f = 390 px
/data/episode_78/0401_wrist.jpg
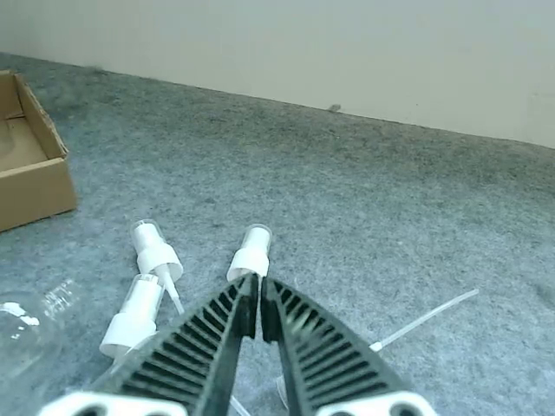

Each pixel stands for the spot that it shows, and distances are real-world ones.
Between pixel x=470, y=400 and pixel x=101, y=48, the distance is 45.6 cm.
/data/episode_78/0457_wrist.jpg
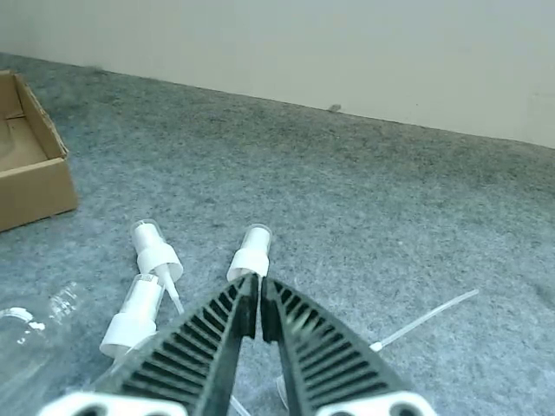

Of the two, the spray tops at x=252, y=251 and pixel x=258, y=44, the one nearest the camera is the spray tops at x=252, y=251.
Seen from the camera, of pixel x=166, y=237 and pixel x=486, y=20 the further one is pixel x=486, y=20.
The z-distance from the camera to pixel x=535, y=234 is 31.1 cm.
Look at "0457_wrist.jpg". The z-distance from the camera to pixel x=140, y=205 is 28.3 cm.
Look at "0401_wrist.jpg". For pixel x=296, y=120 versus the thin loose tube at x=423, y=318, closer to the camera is the thin loose tube at x=423, y=318.
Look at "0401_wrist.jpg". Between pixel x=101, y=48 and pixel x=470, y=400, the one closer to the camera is pixel x=470, y=400.
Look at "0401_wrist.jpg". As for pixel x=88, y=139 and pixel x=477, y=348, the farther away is pixel x=88, y=139.
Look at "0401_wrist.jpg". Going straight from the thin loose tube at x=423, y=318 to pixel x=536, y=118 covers 29.5 cm.
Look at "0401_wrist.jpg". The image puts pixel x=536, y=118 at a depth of 40.9 cm.
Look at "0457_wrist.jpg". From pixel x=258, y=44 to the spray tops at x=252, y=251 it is 25.1 cm.
